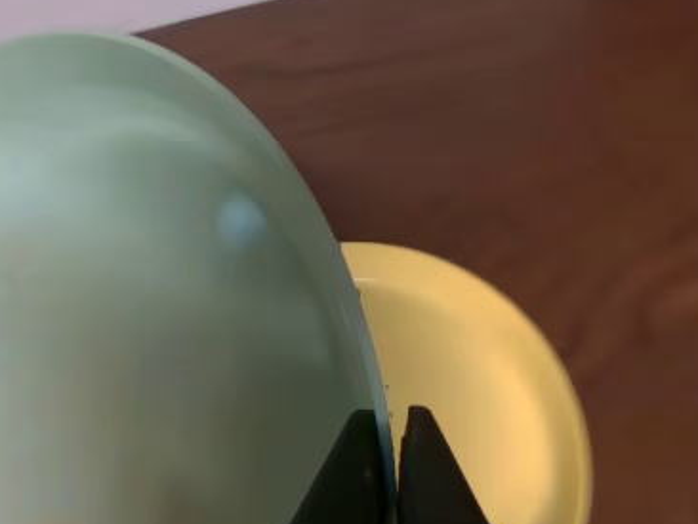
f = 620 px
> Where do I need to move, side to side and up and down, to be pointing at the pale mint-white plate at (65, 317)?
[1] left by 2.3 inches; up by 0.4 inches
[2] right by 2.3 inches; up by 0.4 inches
[1]
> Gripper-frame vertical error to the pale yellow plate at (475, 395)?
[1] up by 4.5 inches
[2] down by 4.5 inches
[2]
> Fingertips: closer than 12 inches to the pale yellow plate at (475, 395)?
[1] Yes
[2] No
[1]
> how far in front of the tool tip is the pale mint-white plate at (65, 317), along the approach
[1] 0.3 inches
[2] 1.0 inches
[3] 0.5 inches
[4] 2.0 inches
[2]
